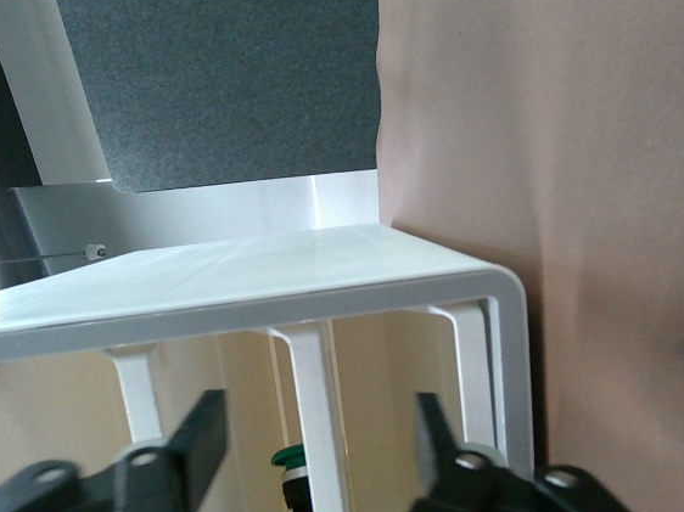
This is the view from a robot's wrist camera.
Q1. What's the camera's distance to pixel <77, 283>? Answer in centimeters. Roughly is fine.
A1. 26 centimeters, roughly.

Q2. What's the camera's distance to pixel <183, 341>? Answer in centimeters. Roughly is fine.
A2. 20 centimeters, roughly.

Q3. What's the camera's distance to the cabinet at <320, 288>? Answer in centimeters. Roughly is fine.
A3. 17 centimeters, roughly.

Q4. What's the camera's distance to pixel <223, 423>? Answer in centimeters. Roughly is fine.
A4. 16 centimeters, roughly.

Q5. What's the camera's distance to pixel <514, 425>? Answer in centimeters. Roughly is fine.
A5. 19 centimeters, roughly.

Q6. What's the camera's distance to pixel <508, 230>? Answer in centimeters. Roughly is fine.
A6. 21 centimeters, roughly.

